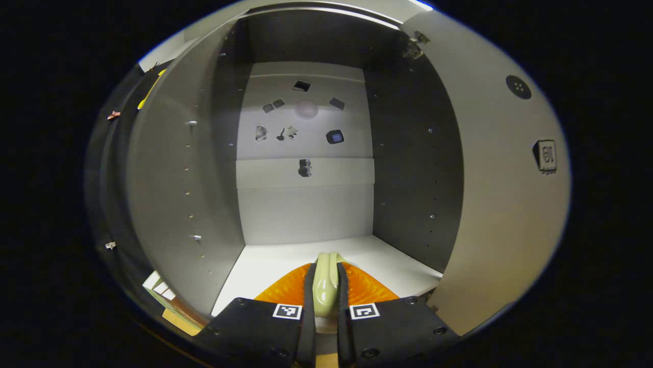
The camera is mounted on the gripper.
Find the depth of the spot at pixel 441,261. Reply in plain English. The camera is 19.8 centimeters from the spot at pixel 441,261.
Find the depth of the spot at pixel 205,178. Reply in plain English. The camera is 20.1 centimeters from the spot at pixel 205,178.
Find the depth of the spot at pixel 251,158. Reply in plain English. The camera is 36.7 centimeters from the spot at pixel 251,158.
